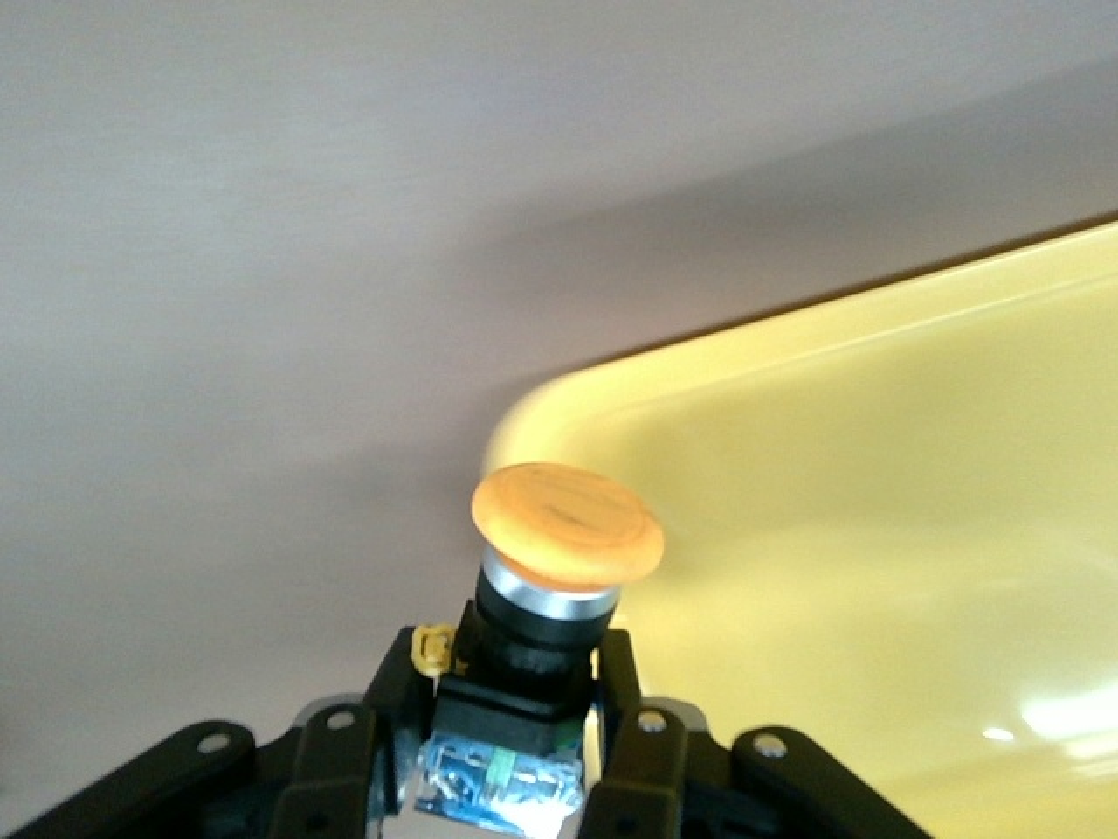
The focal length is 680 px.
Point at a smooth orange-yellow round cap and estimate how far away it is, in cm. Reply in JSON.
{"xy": [572, 528], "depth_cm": 12.6}
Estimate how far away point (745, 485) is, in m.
0.241
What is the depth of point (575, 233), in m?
0.214
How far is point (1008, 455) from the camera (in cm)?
23.7
